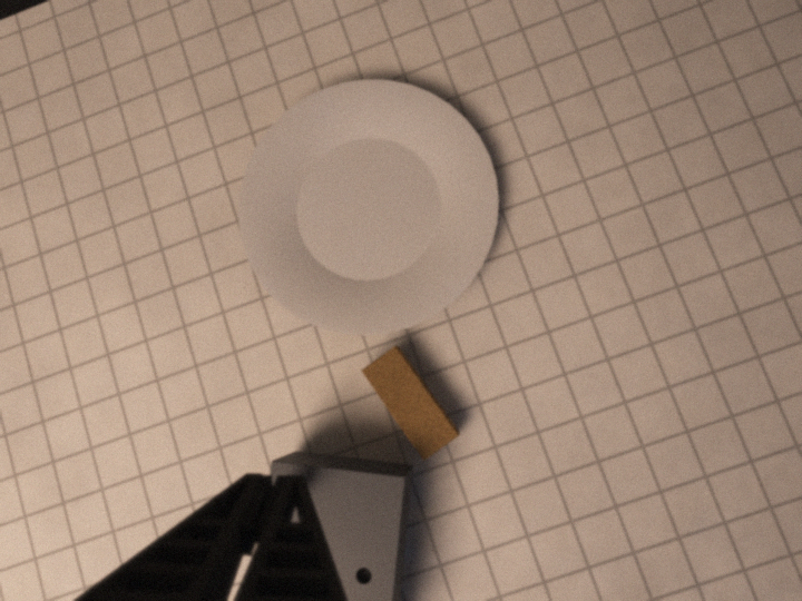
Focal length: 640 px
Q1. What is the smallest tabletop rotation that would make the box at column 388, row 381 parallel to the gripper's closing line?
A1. 52 deg

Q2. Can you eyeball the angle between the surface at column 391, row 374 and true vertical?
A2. 90 deg

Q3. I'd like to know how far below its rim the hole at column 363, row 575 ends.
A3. 0.010 metres

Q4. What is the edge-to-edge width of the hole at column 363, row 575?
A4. 0.010 metres

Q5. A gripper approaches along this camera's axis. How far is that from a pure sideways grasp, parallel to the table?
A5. 81 deg

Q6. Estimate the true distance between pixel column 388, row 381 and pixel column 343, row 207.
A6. 0.133 metres

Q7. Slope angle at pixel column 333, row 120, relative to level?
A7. 14 deg

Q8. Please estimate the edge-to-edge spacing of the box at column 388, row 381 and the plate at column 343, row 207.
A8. 0.010 metres

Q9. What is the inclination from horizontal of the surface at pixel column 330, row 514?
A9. 0 deg

